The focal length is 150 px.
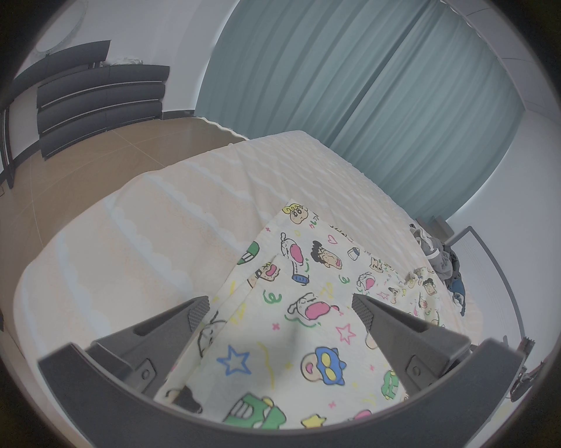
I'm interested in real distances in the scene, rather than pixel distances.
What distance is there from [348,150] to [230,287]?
1.49 m

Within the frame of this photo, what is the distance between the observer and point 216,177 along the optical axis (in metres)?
0.24

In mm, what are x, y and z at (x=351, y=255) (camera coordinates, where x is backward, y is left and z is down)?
(-260, -134, 60)

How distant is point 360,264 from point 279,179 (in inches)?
9.53

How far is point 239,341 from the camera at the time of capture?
96 mm

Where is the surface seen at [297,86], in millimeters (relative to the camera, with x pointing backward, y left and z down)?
(-1057, -155, -1234)

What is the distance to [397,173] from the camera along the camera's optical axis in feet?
3.89

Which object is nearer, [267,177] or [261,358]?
[261,358]

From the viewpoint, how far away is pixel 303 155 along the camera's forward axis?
1.827 feet

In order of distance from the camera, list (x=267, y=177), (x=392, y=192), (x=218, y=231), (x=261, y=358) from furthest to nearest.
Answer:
(x=392, y=192) → (x=267, y=177) → (x=218, y=231) → (x=261, y=358)

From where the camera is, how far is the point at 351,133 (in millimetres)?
1140

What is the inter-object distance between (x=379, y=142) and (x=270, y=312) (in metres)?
1.55

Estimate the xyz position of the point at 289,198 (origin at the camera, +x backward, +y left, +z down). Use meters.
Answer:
(-0.294, -0.018, -0.049)

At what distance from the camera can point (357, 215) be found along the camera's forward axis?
0.41 m

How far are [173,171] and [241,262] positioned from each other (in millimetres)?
184

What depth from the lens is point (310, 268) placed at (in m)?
0.20

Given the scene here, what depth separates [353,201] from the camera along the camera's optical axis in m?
0.47

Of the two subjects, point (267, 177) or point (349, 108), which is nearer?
point (267, 177)

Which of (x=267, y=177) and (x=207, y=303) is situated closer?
(x=207, y=303)

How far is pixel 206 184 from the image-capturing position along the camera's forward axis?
21.7 cm

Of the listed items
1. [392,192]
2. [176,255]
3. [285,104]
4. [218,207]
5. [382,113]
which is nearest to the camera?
[176,255]

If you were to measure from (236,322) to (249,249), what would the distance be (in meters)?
0.08

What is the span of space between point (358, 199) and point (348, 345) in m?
0.50
